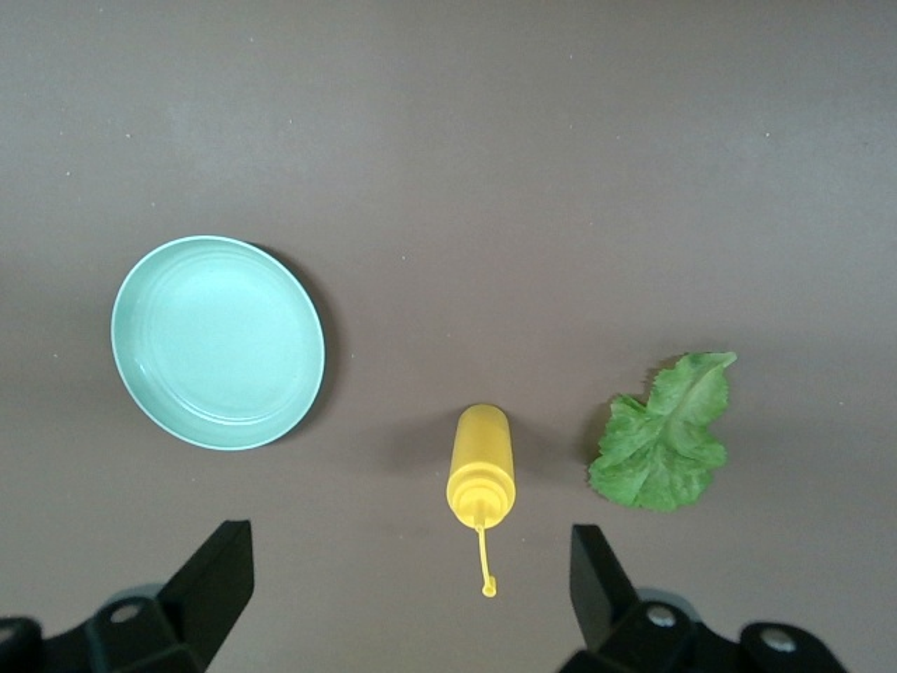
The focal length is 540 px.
Q1. When passing the green lettuce leaf over to the yellow squeeze bottle at x=481, y=491, does the object travel rightward in the photo?
A: yes B: no
A1. B

Q2. In the picture, if the yellow squeeze bottle at x=481, y=491 slid a little to the right, would the sideways gap between the yellow squeeze bottle at x=481, y=491 and the green lettuce leaf widen?
A: yes B: no
A2. B

Q3. Would a camera move just long enough to touch the green lettuce leaf be too short to touch the yellow squeeze bottle at x=481, y=491?
A: yes B: no
A3. B

